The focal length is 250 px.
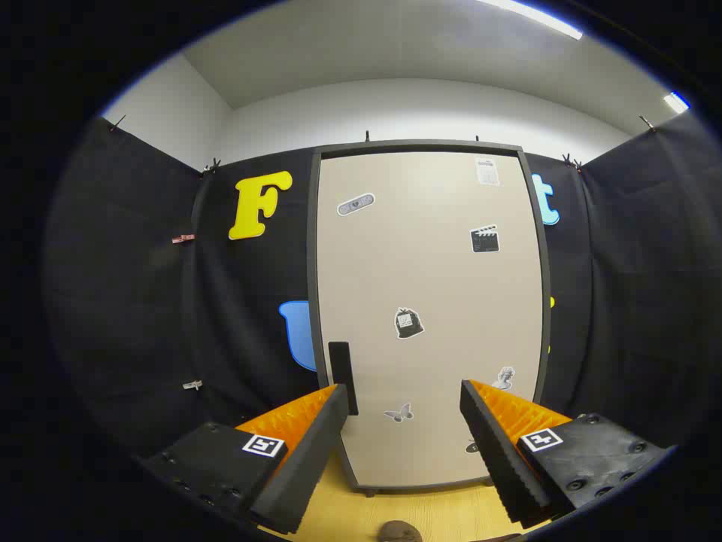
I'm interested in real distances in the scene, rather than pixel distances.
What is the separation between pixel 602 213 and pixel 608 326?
57.1 centimetres

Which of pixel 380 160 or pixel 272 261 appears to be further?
pixel 272 261

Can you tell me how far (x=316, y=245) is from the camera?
37.6cm

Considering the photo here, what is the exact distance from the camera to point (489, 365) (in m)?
0.303

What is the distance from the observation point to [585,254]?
0.752 m

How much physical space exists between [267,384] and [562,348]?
49.30 inches

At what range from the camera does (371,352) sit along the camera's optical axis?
0.339 metres

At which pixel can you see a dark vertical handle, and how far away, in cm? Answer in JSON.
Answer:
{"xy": [343, 374], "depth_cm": 34.2}

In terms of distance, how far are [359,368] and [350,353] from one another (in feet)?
0.097

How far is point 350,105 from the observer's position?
3.008ft

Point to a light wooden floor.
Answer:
(441, 512)

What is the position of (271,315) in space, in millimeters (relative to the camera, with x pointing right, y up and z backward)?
(-331, -180, -843)

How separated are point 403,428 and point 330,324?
0.760ft

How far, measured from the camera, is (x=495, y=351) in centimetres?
30.4

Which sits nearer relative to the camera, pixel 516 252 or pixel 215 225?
pixel 516 252

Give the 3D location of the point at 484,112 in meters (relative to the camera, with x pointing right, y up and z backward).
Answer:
(0.545, 0.900, -0.840)

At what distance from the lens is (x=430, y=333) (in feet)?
1.066

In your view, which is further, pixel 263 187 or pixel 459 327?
pixel 263 187

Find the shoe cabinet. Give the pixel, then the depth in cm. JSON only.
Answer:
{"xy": [430, 249], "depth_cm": 33.6}

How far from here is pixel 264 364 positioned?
820 mm
